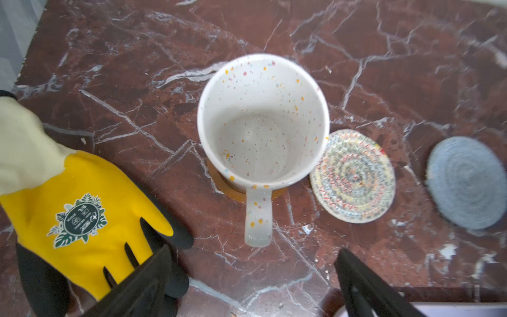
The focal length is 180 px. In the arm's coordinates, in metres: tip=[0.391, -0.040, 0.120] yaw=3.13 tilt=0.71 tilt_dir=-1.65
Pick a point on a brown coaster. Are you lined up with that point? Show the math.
Brown coaster: at (231, 193)
Spot straight below the gripper: (244, 230)
Gap right in the picture ≈ -0.015 m
Gap up in the picture ≈ 0.039 m
Picture right, in the arm's axes = (cos(yaw), sin(yaw)) = (cos(3.13), sin(3.13)) = (-1.000, 0.012)
Picture up, in the arm's axes = (-sin(yaw), cos(yaw)) = (-0.012, -1.000)
Move = gap right * picture right + gap up * picture up = -0.015 * (-1.000, 0.012) + 0.039 * (-0.012, -1.000) = (0.015, -0.039) m
New position = tip + move = (0.391, -0.040) + (0.015, -0.039) = (0.406, -0.079) m
Distance to move = sqrt(0.015^2 + (-0.039)^2) = 0.042 m
Lined up (within 0.02 m)? 0.042 >= 0.02, so no
